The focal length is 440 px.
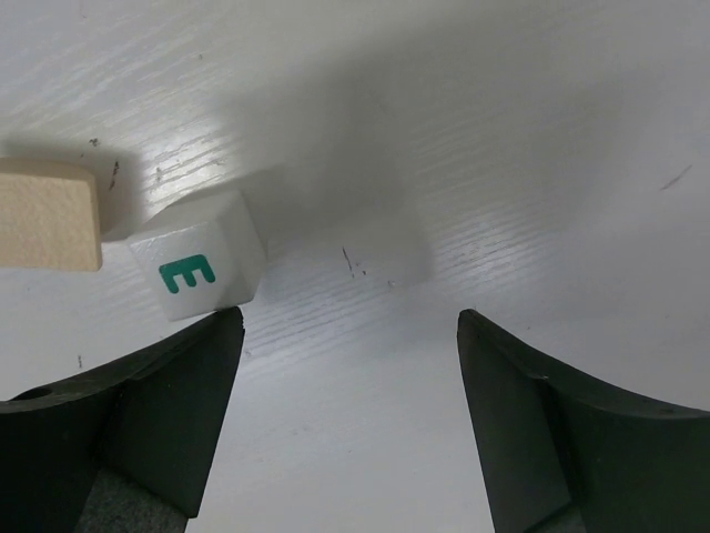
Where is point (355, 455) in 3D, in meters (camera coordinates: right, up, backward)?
(-0.004, -0.089, -0.201)

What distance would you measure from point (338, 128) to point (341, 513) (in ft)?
0.606

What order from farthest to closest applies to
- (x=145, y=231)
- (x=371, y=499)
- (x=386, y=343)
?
1. (x=371, y=499)
2. (x=386, y=343)
3. (x=145, y=231)

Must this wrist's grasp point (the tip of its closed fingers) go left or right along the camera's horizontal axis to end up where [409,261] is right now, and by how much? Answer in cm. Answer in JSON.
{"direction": "right", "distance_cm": 2.3}

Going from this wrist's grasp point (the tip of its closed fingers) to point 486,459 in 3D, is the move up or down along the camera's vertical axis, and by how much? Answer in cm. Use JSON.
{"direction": "down", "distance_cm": 3.3}

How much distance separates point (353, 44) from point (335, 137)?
2.8 cm

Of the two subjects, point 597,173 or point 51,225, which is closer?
point 51,225

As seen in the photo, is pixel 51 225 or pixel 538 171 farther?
pixel 538 171

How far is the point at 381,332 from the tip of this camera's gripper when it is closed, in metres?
0.030

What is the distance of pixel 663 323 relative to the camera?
0.600 feet

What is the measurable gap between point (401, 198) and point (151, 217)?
0.087m

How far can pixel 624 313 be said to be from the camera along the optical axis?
179 mm

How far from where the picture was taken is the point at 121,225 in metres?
0.151

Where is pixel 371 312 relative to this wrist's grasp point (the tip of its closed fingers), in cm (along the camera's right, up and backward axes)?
(0.8, 0.0, -2.2)

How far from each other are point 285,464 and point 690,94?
217 mm

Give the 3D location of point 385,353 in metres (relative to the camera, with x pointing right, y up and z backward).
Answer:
(0.008, -0.037, -0.180)

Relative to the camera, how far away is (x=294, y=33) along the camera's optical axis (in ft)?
0.429

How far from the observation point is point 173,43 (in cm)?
13.0

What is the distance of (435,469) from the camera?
0.208 m

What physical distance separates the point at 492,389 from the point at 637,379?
4.94 inches

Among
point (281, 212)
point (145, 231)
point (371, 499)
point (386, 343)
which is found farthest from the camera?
point (371, 499)

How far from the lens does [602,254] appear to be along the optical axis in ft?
0.551

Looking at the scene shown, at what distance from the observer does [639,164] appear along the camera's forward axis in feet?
0.506

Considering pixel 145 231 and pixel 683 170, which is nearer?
pixel 145 231

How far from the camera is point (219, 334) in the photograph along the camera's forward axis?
12.8 centimetres

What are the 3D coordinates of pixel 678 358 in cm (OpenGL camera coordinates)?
(13.9, -4.2, -19.0)

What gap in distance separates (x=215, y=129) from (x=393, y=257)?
0.075 meters
